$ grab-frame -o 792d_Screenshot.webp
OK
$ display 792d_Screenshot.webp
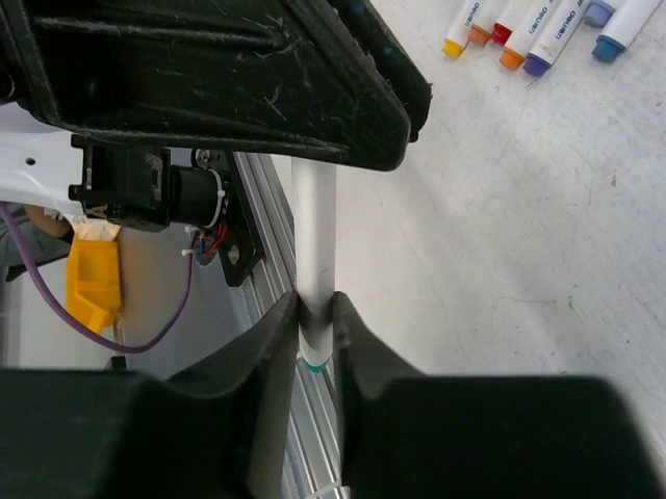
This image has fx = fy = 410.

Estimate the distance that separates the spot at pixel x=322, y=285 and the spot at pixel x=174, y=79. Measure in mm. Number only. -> 73
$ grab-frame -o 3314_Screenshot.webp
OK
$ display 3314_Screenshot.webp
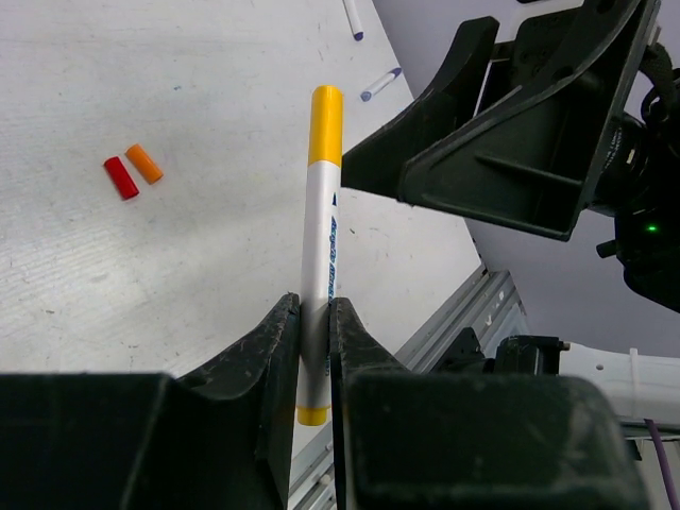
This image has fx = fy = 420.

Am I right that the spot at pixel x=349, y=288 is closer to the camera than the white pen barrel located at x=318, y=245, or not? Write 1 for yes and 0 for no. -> 0
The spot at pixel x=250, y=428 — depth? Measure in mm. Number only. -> 62
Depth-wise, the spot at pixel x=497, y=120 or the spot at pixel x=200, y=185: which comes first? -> spot at pixel x=497, y=120
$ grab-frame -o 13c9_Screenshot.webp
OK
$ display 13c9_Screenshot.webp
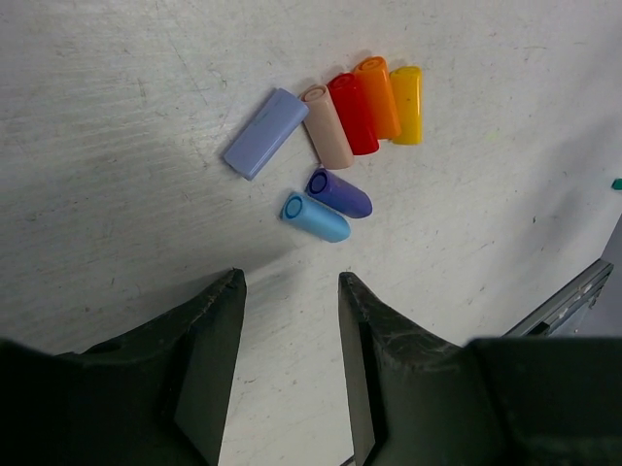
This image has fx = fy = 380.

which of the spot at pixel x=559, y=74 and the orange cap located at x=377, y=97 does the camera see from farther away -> spot at pixel x=559, y=74
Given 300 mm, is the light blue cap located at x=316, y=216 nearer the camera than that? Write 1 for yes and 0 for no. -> 1
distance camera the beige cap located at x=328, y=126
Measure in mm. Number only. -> 136
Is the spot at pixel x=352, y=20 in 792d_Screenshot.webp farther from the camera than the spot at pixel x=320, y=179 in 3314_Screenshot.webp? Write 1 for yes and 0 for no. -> 0
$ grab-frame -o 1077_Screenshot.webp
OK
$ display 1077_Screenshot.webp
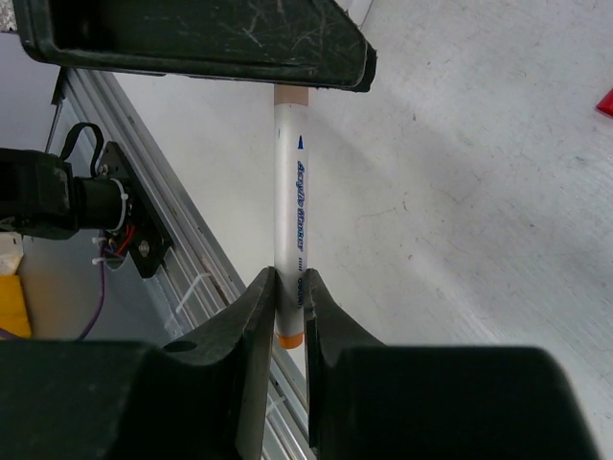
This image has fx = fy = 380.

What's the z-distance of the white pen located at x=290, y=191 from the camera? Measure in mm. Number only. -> 135
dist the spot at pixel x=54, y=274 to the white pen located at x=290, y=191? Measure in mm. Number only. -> 691
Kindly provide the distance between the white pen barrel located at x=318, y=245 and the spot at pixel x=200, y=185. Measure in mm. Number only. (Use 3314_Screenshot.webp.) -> 252
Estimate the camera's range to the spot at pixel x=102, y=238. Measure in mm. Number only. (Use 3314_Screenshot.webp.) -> 298
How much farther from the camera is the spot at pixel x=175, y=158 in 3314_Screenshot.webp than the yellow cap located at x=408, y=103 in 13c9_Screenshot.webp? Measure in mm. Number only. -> 200
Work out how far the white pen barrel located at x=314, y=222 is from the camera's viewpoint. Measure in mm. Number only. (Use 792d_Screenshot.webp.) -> 125
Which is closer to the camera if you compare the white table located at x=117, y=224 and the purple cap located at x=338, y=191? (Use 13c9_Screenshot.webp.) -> white table
